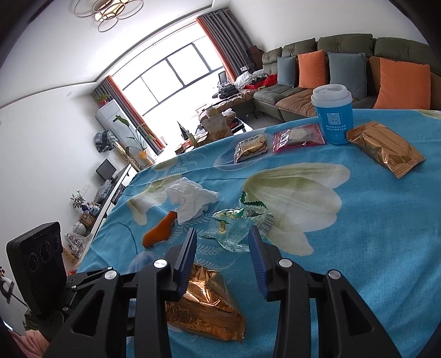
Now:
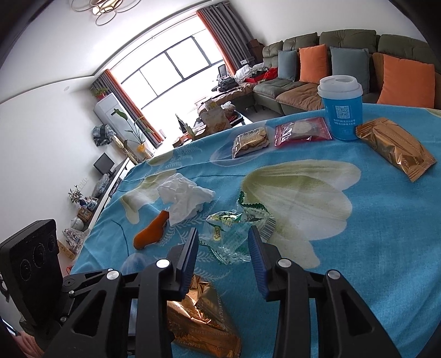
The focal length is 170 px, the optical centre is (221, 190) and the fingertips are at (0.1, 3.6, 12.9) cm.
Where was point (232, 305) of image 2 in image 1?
[237, 291]
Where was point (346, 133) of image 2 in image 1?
[337, 138]
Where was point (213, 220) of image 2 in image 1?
[218, 216]
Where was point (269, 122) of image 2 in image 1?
[268, 129]
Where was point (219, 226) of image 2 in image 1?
[225, 221]
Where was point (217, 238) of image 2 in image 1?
[223, 232]
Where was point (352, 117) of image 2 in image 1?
[343, 122]
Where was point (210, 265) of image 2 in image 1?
[216, 257]
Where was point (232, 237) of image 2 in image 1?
[235, 232]
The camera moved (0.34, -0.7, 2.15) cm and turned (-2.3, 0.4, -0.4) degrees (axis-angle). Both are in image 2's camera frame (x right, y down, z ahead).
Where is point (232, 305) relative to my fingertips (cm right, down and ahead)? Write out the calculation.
Same point in image 1: (237, 291)
Lens distortion: too large to triangulate
Depth by eye ≈ 11.0 cm
Right of the camera ≈ 0.9 cm
Down from the camera ≈ 8.9 cm
Offset = (right, down, depth) − fingertips = (0.9, 8.9, 11.0) − (0.1, 3.6, 12.9) = (0.8, 5.3, -1.9) cm
Would the fingertips close on that exact spot? no
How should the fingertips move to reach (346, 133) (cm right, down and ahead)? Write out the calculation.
Same point in image 1: (337, 138)
Lens distortion: too large to triangulate
Depth by eye ≈ 15.8 cm
Right of the camera ≈ 15.2 cm
Down from the camera ≈ -7.0 cm
Offset = (right, down, depth) − fingertips = (15.2, -7.0, 15.8) − (0.1, 3.6, 12.9) = (15.1, -10.6, 2.9) cm
Would the fingertips close on that exact spot? no
